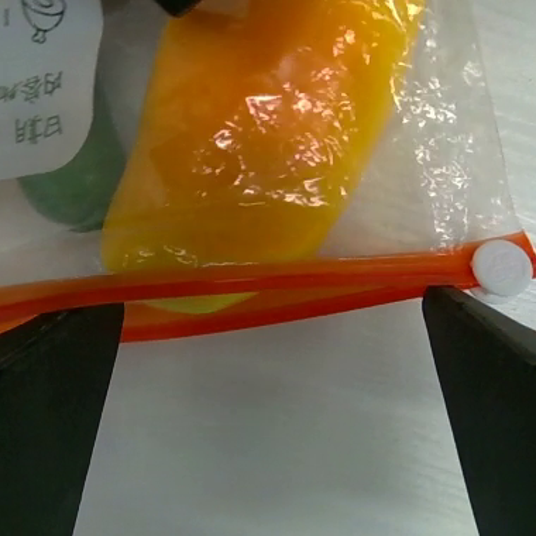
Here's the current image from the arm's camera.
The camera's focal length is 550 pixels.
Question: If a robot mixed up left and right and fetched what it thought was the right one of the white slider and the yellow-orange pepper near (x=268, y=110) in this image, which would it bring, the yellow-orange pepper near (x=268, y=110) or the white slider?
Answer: The yellow-orange pepper

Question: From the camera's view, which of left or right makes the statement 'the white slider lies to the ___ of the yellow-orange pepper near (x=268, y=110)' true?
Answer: Right

